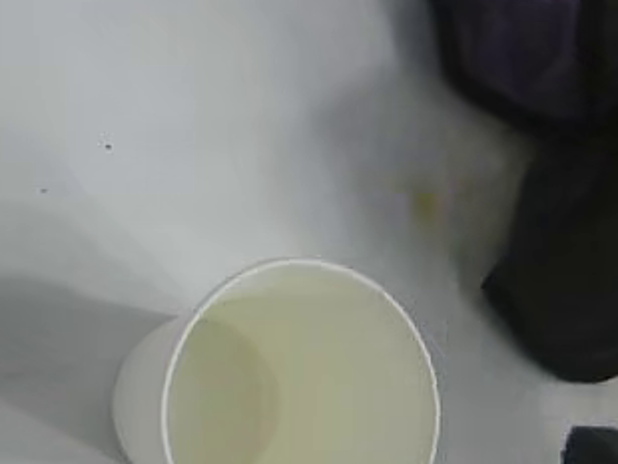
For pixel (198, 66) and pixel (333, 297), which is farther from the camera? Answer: pixel (198, 66)
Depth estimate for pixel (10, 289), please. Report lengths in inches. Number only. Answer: 11.1
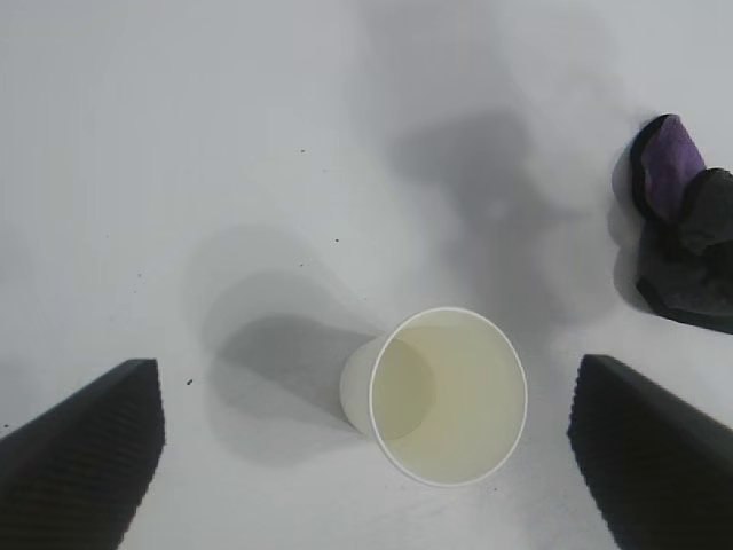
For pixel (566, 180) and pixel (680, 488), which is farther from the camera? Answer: pixel (566, 180)
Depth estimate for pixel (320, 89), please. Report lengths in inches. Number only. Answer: 12.6
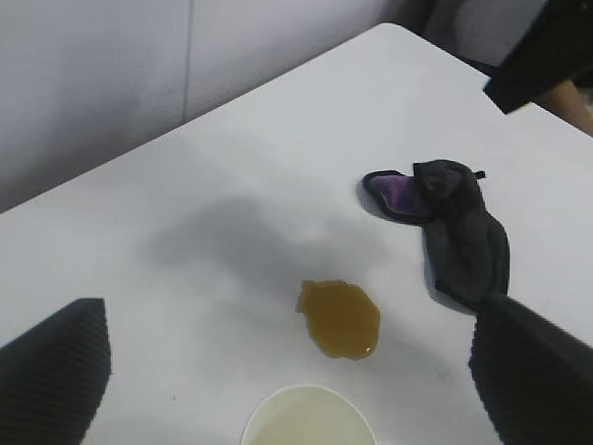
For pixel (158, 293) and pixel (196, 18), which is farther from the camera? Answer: pixel (196, 18)
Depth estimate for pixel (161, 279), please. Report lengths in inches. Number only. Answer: 14.9
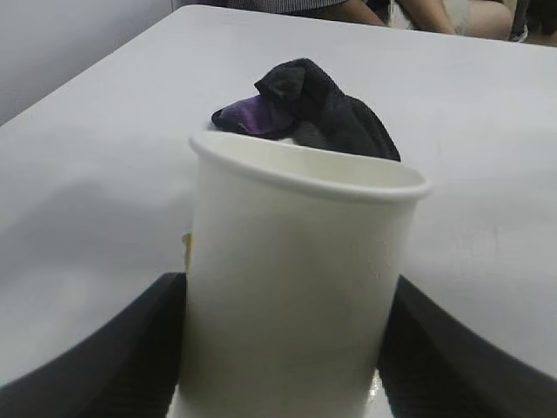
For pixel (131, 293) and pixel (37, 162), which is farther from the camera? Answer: pixel (37, 162)
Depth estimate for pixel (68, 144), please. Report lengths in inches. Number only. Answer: 13.5
